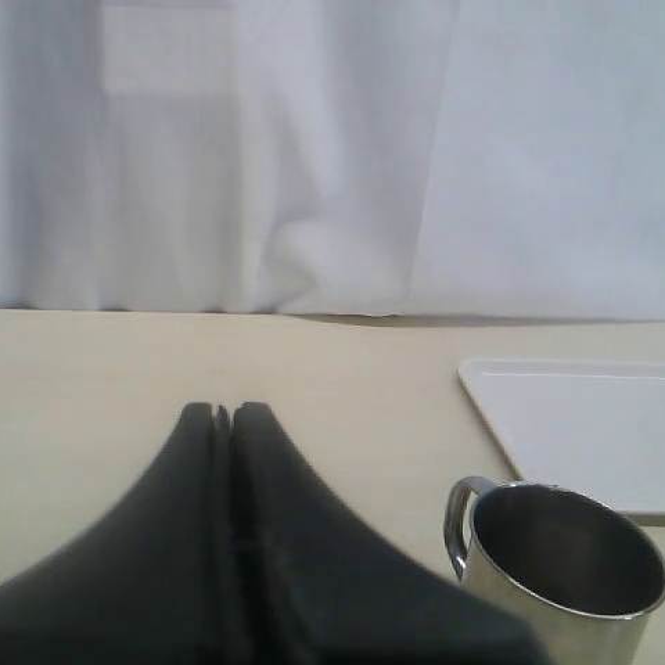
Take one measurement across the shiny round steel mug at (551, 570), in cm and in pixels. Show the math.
Physical span ≈ 10.9 cm
Edges: (445, 516), (646, 618)
Apparent span = √((646 - 445)² + (618 - 516)²) = 225 px
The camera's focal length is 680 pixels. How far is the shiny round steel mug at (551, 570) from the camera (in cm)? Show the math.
Distance = focal length × physical span / apparent span = 680 × 10.9 / 225 = 32.9 cm
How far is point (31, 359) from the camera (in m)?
0.612
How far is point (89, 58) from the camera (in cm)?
60.4
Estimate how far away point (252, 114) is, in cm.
61.9
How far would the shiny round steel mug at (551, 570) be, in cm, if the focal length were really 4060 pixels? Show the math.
Distance = focal length × physical span / apparent span = 4060 × 10.9 / 225 = 196.7 cm
